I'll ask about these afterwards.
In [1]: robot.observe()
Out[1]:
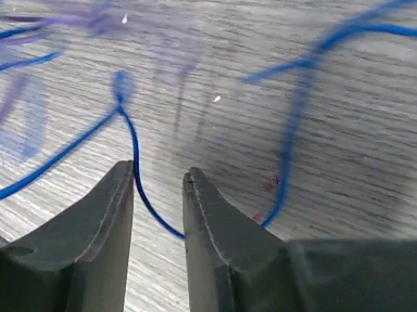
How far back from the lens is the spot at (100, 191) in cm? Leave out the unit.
11.4
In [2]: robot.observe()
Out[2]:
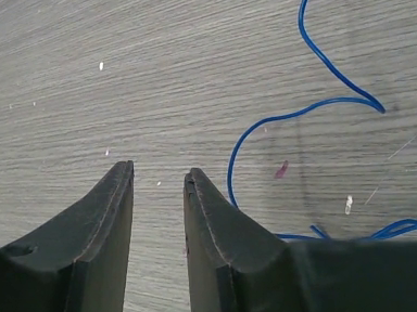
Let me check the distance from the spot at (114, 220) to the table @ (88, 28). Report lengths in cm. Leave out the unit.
23.8
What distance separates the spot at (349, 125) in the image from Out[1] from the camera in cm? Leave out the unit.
12.5
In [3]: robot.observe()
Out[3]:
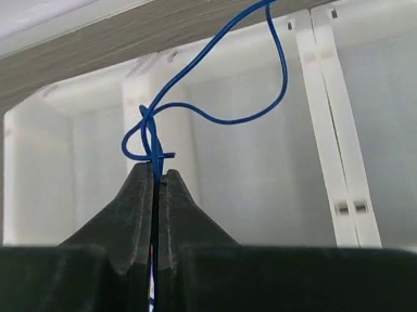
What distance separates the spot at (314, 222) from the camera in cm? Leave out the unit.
31.4
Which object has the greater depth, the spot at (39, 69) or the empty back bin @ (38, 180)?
spot at (39, 69)
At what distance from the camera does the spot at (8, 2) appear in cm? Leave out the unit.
40.9
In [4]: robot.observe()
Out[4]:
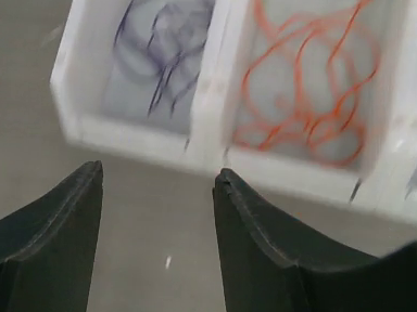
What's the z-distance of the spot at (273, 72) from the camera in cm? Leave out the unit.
35.1
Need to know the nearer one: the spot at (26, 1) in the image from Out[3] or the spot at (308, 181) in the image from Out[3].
spot at (308, 181) in the image from Out[3]
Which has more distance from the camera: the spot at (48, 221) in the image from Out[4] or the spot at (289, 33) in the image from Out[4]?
spot at (289, 33) in the image from Out[4]
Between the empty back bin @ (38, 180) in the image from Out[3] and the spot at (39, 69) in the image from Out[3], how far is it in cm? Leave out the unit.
14.9
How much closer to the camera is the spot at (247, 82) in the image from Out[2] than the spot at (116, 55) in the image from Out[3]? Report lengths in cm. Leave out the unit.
17.0
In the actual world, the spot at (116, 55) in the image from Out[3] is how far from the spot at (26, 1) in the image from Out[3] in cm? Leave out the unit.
11.9
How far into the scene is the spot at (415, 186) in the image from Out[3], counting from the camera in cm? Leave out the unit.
30.0
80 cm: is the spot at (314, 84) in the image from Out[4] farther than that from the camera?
no
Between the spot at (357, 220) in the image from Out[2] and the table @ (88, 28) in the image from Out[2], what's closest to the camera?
spot at (357, 220) in the image from Out[2]
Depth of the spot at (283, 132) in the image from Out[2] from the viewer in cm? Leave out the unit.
22.0
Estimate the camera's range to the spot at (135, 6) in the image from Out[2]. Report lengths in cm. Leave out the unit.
27.5
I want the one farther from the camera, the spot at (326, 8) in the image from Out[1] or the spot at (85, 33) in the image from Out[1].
spot at (85, 33) in the image from Out[1]
